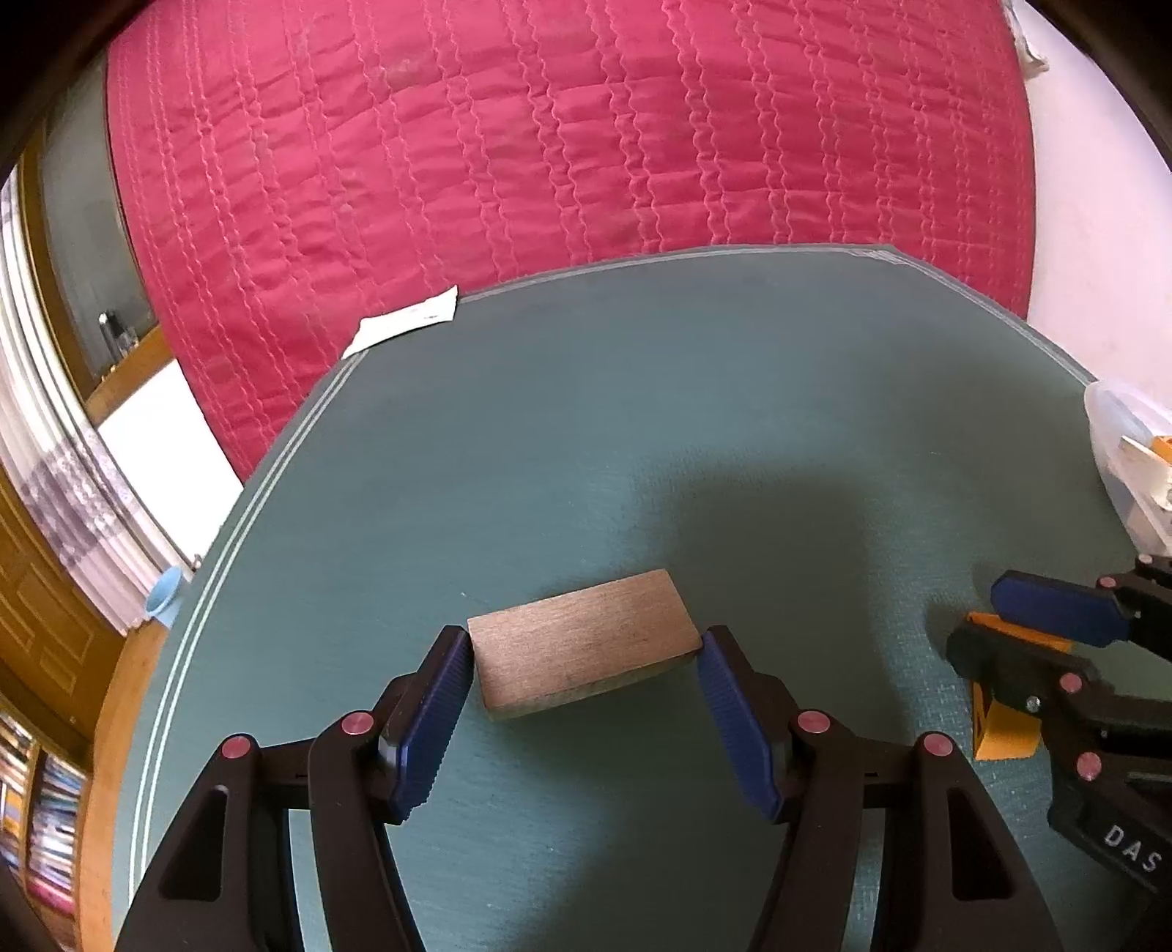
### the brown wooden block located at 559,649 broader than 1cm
yep

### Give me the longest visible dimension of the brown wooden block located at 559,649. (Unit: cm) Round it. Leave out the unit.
6

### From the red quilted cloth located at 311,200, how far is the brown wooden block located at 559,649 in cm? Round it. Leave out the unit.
69

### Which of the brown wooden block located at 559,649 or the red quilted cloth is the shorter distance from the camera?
brown wooden block

